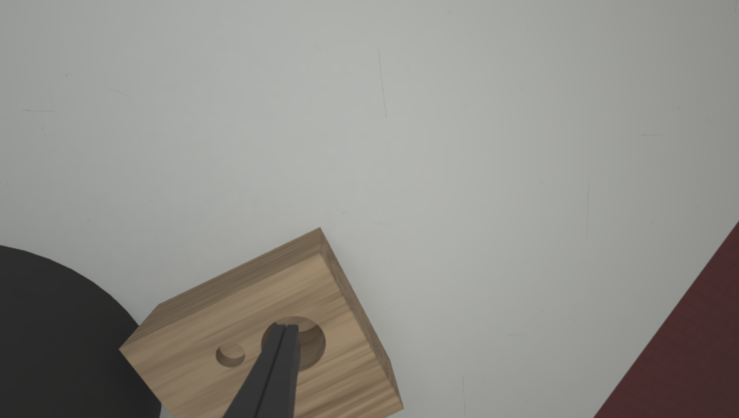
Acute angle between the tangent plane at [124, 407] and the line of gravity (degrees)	4
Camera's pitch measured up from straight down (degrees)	16
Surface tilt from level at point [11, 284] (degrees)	84
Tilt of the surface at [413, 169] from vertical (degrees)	90
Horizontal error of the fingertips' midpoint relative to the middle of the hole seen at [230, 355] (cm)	8
